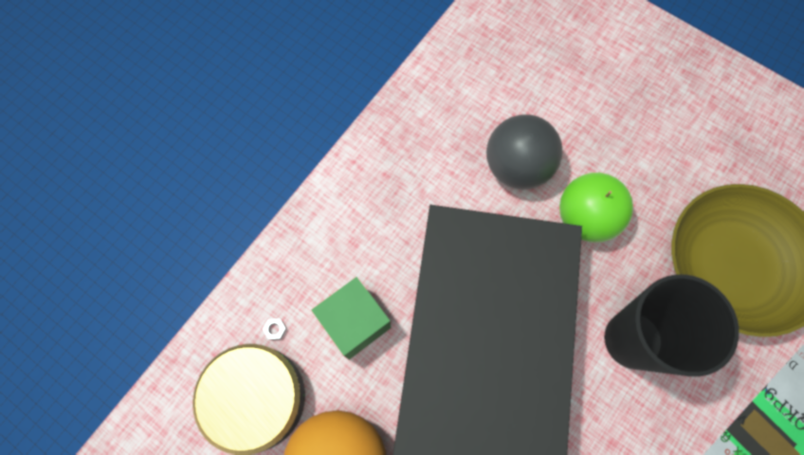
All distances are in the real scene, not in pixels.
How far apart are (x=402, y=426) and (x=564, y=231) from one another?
0.199 meters

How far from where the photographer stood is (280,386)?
460 mm

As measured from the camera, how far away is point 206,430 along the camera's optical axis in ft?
1.480

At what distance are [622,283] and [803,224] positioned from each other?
6.38 inches

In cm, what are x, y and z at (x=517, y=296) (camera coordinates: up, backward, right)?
(-5.4, -45.9, 9.1)

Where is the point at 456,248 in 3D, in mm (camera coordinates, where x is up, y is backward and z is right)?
(-17, -470, 44)

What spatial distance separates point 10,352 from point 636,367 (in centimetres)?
129.2

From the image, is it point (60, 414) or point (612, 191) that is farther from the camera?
point (60, 414)

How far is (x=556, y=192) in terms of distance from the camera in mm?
543

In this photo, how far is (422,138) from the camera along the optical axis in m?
0.560

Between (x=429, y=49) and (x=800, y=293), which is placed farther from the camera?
(x=429, y=49)

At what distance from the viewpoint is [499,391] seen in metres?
0.438

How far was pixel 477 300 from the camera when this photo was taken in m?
0.458

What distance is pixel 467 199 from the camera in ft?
1.778

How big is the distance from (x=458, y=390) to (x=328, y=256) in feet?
0.558

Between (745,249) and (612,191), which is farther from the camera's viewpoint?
(745,249)

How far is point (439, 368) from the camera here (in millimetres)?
443
